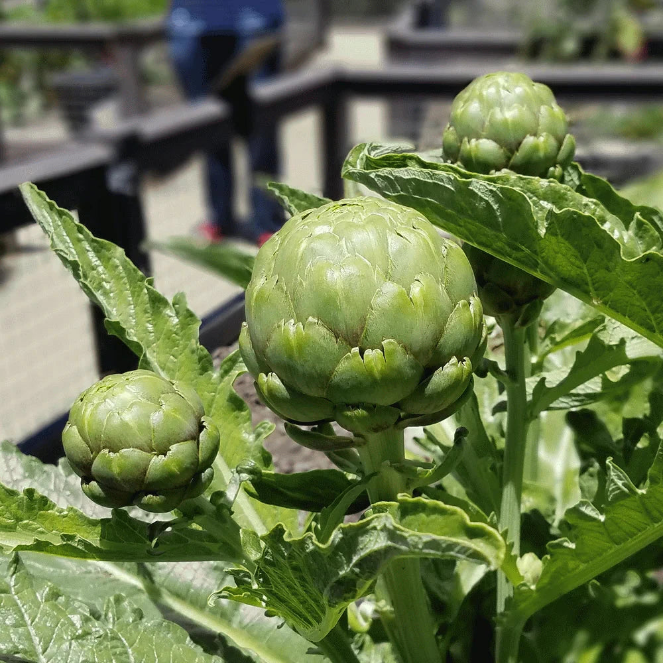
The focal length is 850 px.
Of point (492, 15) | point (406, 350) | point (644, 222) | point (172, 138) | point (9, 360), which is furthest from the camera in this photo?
point (492, 15)

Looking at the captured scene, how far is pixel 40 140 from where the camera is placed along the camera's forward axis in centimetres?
436

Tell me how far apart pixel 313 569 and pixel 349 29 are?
6188mm

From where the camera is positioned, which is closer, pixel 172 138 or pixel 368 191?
pixel 368 191

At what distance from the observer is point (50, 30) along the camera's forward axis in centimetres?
402

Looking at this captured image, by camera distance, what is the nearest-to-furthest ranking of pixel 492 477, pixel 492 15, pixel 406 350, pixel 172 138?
1. pixel 406 350
2. pixel 492 477
3. pixel 172 138
4. pixel 492 15

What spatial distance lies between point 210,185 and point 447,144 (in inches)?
74.8

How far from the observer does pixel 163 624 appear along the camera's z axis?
0.47 meters

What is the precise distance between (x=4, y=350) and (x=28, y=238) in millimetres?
860

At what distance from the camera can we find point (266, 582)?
0.40 meters

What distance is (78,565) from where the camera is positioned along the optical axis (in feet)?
1.88

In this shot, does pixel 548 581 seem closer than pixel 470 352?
No

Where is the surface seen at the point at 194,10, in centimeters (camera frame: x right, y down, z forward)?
(-43, -101, 270)

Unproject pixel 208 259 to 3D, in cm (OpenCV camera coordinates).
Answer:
(-7, -4, 51)

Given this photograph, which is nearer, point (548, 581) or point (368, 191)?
point (548, 581)

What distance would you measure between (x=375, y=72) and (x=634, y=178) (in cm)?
124

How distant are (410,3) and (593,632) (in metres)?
3.95

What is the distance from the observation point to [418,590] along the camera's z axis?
47 centimetres

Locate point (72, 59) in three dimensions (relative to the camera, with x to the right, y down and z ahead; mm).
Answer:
(-1416, -1488, 4668)

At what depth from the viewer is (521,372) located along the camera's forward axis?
477mm

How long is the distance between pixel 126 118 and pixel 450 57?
1.46 metres

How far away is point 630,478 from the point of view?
1.68ft

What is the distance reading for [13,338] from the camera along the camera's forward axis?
189 centimetres
